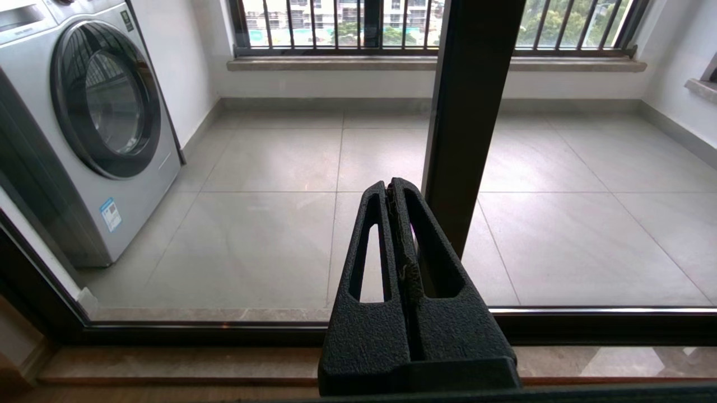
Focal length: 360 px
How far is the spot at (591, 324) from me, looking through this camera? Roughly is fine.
Somewhere near 1013 millimeters.
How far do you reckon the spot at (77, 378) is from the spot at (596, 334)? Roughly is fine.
Around 1417 millimeters, point to point.
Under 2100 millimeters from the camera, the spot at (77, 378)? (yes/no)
yes
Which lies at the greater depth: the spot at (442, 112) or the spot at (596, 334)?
I'd go with the spot at (596, 334).
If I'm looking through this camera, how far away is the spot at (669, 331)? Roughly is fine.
About 1013 millimeters from the camera.
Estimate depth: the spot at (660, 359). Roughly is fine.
I'd say 979 millimeters.
